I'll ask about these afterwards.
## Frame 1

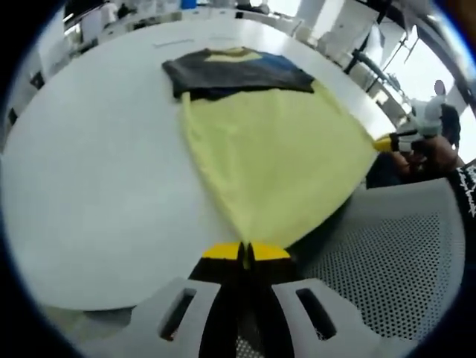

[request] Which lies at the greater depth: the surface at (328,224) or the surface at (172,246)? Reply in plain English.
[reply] Given the surface at (328,224) and the surface at (172,246), the farther one from the lens is the surface at (328,224).
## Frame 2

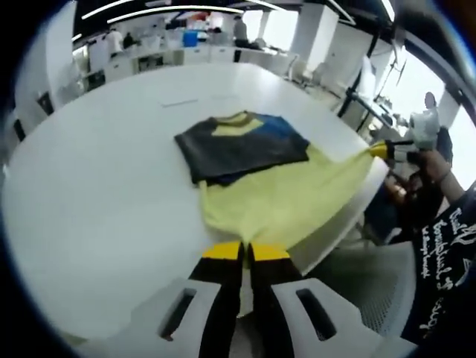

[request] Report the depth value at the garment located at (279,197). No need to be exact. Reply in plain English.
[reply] The range from the camera to the garment located at (279,197) is 0.29 metres.
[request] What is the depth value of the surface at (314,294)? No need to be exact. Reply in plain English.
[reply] The surface at (314,294) sits 0.05 metres from the camera.
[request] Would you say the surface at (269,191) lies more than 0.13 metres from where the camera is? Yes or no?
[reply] Yes.
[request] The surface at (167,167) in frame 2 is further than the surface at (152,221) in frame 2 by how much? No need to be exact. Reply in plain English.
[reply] With the surface at (152,221) in frame 2 set to zero depth, the surface at (167,167) in frame 2 sits at 0.07 metres.
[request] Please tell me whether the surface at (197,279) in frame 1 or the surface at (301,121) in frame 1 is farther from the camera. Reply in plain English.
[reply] Between the surface at (197,279) in frame 1 and the surface at (301,121) in frame 1, the object deeper in the scene is the surface at (301,121) in frame 1.
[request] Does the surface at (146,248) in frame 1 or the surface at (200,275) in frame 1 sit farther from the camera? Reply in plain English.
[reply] Measured from the camera, the farther of the surface at (146,248) in frame 1 and the surface at (200,275) in frame 1 is the surface at (146,248) in frame 1.
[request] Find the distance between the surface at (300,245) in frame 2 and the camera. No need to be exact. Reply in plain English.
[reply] The depth of the surface at (300,245) in frame 2 is 0.24 metres.
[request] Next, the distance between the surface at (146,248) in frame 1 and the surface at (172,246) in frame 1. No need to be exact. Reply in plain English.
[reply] A straight line from the surface at (146,248) in frame 1 to the surface at (172,246) in frame 1 would be 0.03 metres long.
